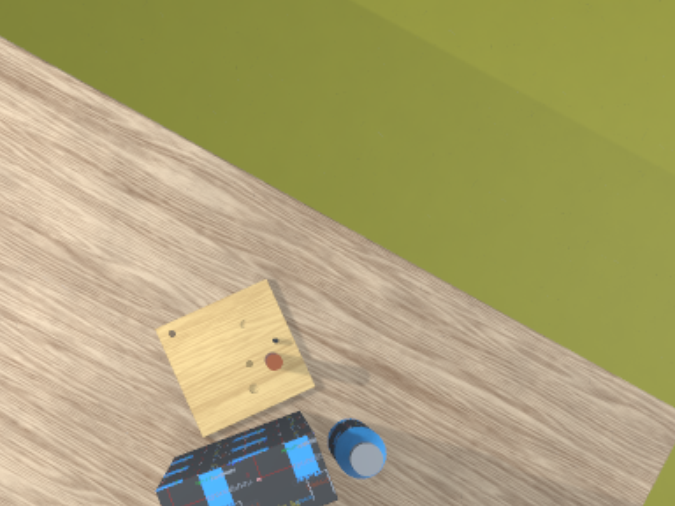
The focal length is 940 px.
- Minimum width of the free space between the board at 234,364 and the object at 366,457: 46 mm
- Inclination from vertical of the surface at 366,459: 90 deg
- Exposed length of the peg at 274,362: 68 mm
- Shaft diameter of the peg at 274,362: 17 mm
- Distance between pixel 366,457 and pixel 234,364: 198 mm
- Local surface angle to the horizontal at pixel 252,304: 0 deg
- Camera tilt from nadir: 7 deg
